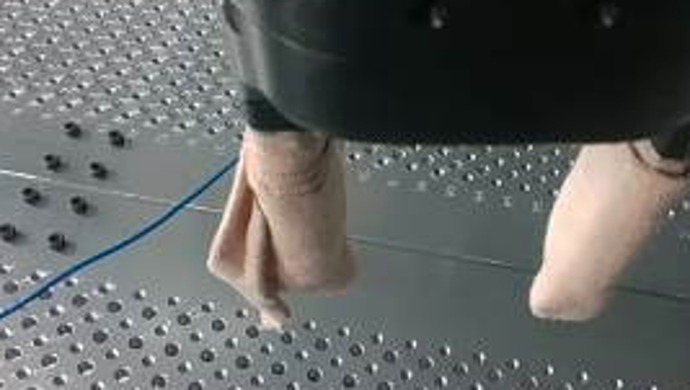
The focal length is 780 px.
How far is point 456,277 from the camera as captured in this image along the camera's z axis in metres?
0.480

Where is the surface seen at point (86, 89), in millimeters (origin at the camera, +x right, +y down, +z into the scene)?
(-181, -74, 574)

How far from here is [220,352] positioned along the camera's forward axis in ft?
1.449

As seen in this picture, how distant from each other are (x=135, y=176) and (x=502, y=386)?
26.8cm

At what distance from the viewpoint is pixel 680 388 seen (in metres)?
0.436

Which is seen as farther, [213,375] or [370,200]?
[370,200]

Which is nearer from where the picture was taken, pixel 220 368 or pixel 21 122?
pixel 220 368

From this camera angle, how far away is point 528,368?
441mm

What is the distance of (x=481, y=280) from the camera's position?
48.0 cm

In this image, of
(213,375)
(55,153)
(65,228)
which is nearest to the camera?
(213,375)

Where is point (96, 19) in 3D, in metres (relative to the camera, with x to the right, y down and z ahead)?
(-0.189, -0.135, 0.626)

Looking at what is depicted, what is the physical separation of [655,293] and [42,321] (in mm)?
363

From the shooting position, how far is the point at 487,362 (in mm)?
442

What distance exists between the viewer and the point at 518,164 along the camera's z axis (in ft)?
1.793

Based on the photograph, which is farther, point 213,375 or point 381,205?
point 381,205

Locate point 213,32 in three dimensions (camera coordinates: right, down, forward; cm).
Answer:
(-10.1, -12.6, 62.4)

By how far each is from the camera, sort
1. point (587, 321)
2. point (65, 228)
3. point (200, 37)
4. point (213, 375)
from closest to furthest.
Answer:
point (213, 375)
point (587, 321)
point (65, 228)
point (200, 37)

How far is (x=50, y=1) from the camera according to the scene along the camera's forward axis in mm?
639

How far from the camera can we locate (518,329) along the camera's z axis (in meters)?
0.457

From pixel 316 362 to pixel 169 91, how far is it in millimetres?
243

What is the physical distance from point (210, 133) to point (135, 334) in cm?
16.2

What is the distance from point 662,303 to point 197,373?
281 millimetres
